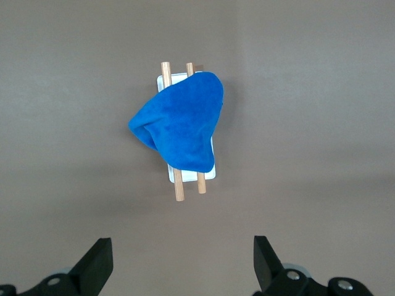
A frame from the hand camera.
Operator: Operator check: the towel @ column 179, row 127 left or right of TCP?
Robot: I'd say left.
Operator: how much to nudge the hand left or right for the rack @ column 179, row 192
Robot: 25 millimetres to the left or so.
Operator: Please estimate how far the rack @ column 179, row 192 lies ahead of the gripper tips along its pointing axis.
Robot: That'd be 260 millimetres.
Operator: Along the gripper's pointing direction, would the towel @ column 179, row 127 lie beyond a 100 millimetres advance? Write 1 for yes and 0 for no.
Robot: 1
